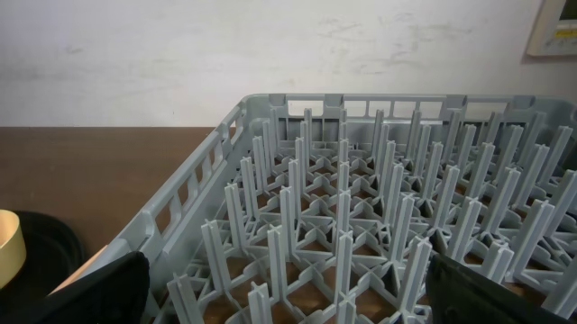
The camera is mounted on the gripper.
The separation between the fingertips and the rack at (361, 207) measures 27.5 centimetres.
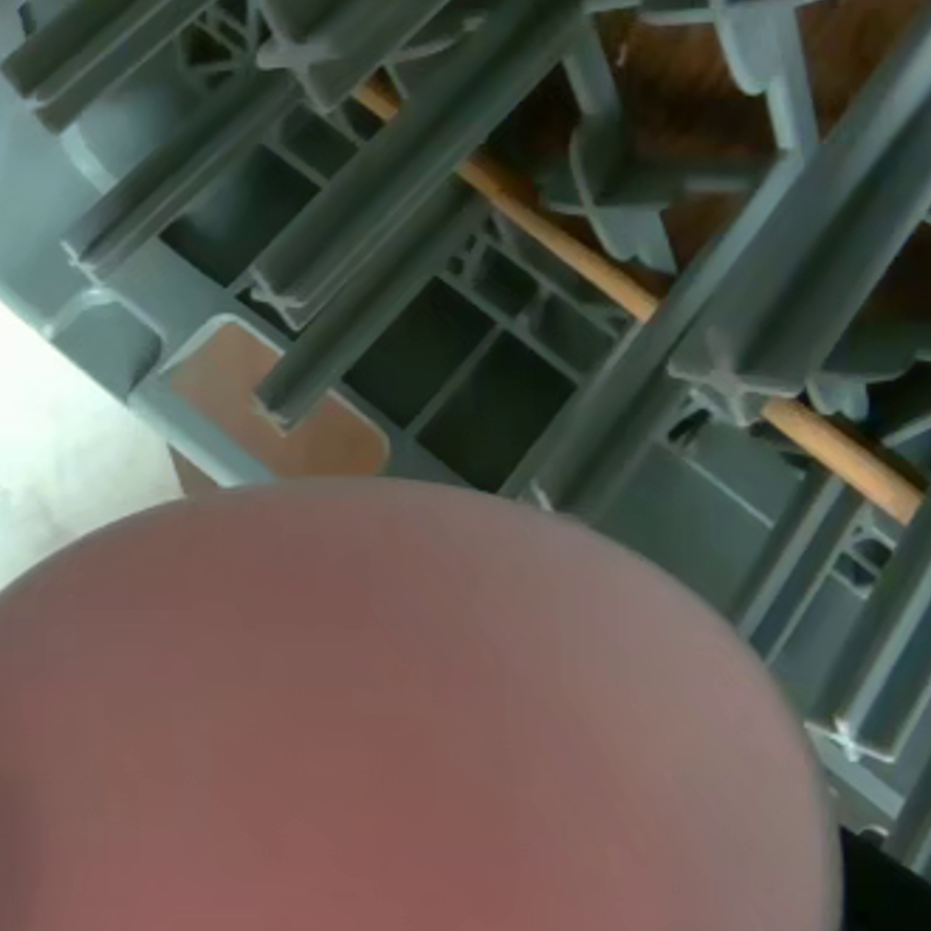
The separation between the fingertips and the wooden chopstick at (816, 438) measures 13.8 centimetres.
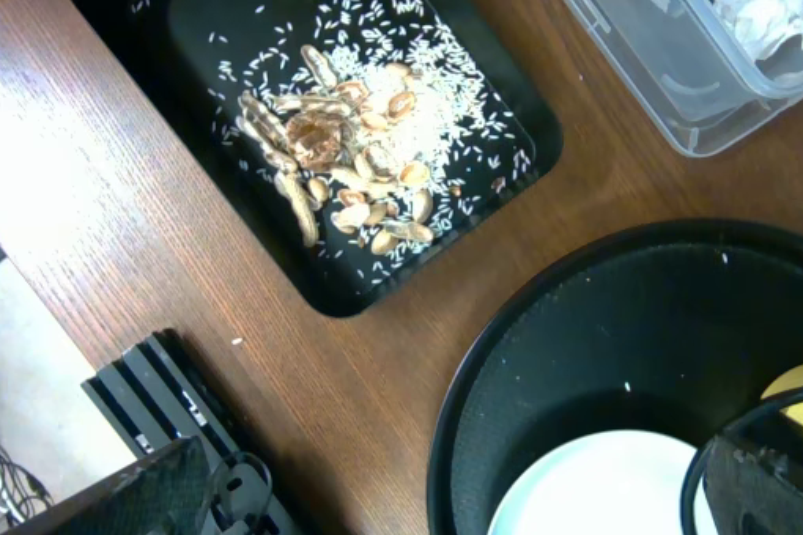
The separation between the fingertips and the black rectangular tray at (493, 162) measures 27.7 centimetres.
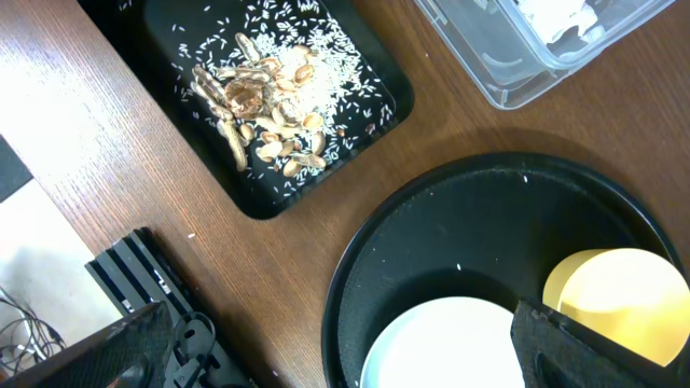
The separation between the fingertips and the grey-white plate at (453, 345) measures 31.0 centimetres.
